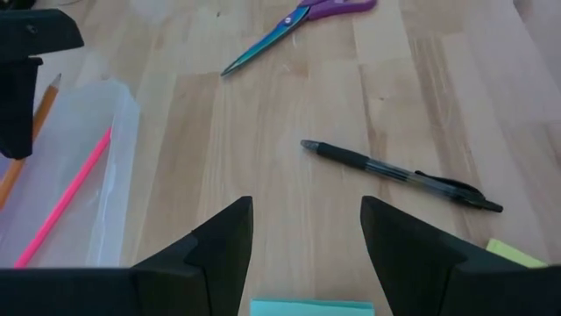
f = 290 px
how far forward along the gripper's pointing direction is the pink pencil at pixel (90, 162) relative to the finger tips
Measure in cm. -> 15.4
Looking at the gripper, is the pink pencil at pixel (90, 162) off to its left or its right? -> left
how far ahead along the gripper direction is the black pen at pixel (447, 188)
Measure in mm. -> 74
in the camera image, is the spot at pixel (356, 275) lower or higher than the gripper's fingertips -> lower
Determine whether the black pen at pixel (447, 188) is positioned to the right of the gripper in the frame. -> yep
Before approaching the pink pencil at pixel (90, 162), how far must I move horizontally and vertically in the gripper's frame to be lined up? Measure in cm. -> left 19.4; down 3.8
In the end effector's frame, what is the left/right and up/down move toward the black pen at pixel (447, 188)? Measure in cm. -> right 9.9; down 2.5
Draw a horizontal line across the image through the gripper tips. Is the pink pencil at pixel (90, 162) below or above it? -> above
